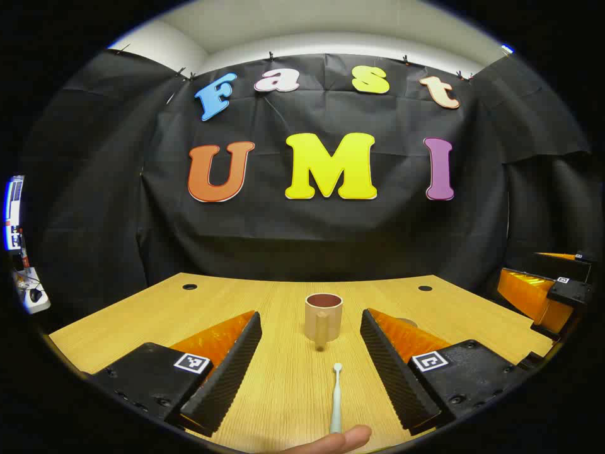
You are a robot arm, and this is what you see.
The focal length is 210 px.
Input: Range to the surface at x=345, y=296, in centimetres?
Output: 57.7
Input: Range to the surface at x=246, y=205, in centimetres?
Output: 73.5
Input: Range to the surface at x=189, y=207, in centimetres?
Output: 72.3
